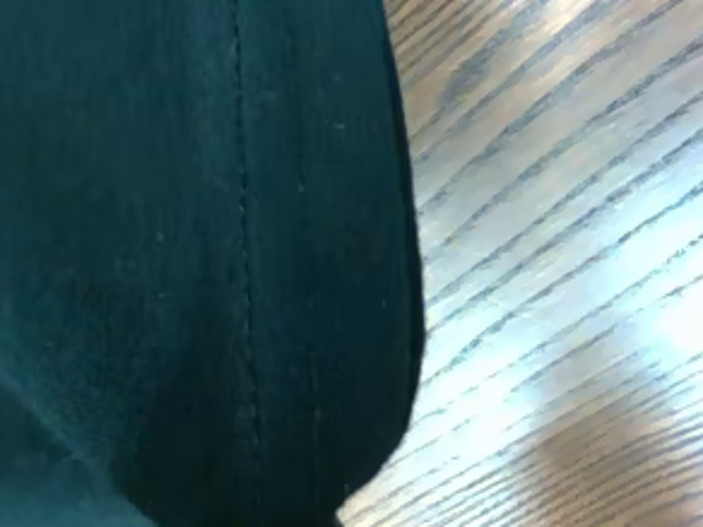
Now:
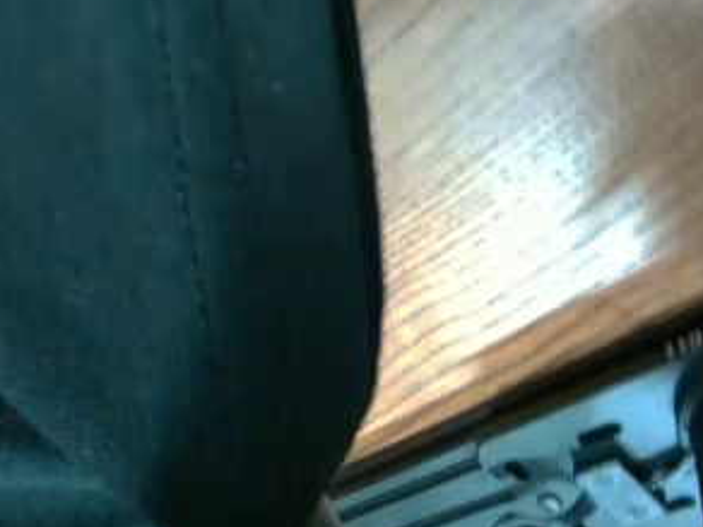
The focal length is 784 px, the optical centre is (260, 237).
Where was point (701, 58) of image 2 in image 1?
[612, 487]
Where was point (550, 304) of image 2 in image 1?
out of view
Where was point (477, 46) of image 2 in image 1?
[414, 450]
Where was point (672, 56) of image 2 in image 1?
[587, 482]
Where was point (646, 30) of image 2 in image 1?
[564, 458]
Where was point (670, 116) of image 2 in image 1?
out of view
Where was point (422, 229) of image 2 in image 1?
out of view
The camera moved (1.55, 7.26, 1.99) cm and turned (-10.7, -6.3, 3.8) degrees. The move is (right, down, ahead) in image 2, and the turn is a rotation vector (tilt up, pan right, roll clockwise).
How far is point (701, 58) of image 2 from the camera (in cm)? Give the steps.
Match in image 1: (612, 487)
Lens distortion: small
Without the rotation = (612, 487) rotated by (10.7, 6.3, -3.8) degrees = (717, 316)
Shift in y = 316 - 58 = 258 px
Pixels from centre = 316 - 237 = 79 px
Depth = (focal length × move down - pixels from centre × move ahead) / shift = (784 × 7.26 - 79 × 1.99) / 258 = (5691.84 - 157.21) / 258 = 5534.63 / 258 = 21.5 cm
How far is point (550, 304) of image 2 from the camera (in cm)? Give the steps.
Match in image 1: out of view, so can't triangulate
Depth by eye ≈ 27.1 cm
